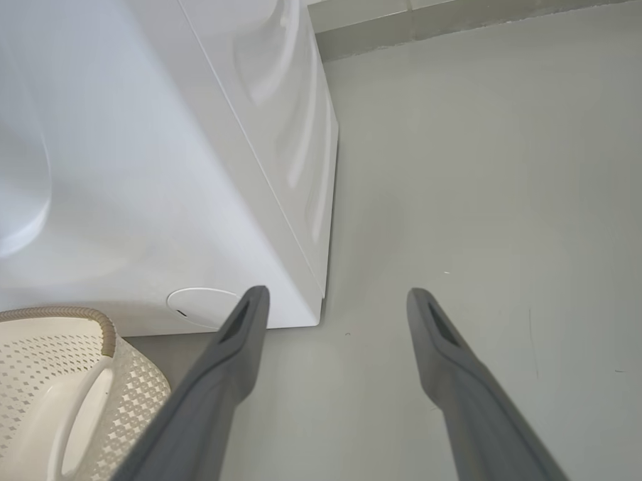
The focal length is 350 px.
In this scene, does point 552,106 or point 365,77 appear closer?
point 552,106

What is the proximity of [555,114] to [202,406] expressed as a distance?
0.641 metres

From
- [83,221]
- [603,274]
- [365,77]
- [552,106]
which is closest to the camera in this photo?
[83,221]

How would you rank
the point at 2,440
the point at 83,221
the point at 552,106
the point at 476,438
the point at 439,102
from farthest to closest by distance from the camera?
the point at 439,102 → the point at 552,106 → the point at 2,440 → the point at 83,221 → the point at 476,438

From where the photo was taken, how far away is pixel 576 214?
1.360 ft

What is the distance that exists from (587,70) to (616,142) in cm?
19.1

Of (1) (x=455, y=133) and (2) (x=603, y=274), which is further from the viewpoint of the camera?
(1) (x=455, y=133)

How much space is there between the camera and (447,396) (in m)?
0.077

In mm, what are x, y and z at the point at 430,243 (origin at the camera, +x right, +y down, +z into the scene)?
(143, 5, 450)

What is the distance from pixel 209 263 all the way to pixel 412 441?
247 millimetres

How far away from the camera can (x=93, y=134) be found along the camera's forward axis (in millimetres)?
210

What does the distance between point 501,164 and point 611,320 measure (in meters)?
0.251

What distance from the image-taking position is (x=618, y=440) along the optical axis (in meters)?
0.276

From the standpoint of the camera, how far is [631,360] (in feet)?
1.009

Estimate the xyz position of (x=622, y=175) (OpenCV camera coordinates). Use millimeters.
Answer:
(385, -83, 427)

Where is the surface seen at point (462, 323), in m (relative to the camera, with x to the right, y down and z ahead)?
(0.155, 0.090, 0.376)

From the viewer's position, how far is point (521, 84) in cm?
58.7

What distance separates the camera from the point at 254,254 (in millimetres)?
295

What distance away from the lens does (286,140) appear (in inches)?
13.73

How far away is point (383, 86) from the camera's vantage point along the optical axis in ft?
2.320

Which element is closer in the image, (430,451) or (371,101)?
(430,451)

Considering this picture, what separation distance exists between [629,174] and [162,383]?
627mm

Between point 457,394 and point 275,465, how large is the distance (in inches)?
13.41
